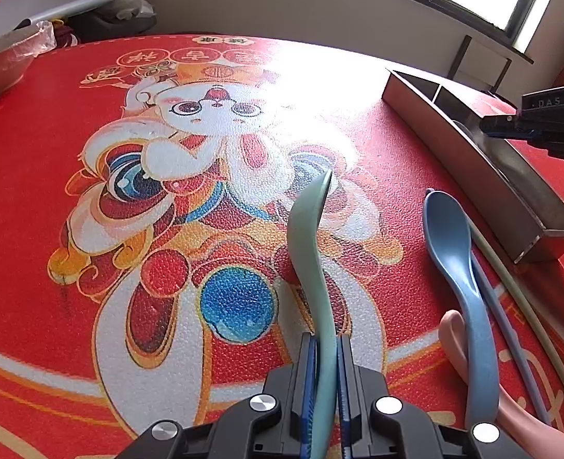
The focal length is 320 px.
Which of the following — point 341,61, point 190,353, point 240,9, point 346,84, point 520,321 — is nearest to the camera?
point 190,353

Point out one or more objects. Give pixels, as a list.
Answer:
- mint-green plastic spoon (313, 248)

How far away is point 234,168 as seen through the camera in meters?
0.207

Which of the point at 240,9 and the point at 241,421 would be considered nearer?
the point at 241,421

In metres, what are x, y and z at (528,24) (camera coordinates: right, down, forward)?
(1.310, -1.231, 1.116)

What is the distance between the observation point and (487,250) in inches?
7.37

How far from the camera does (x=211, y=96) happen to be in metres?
0.282

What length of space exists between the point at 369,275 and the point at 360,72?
38.3 centimetres

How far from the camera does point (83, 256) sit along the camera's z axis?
0.140m

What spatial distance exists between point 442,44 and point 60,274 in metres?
1.618

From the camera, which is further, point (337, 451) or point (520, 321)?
point (520, 321)

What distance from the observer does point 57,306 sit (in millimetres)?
119

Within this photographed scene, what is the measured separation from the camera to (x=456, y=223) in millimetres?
182

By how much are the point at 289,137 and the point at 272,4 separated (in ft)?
3.568

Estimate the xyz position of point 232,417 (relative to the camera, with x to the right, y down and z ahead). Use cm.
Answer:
(-1.4, 4.7, 7.0)

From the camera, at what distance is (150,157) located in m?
0.202

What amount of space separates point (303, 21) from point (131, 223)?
1230mm

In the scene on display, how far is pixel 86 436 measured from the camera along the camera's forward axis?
0.277 ft
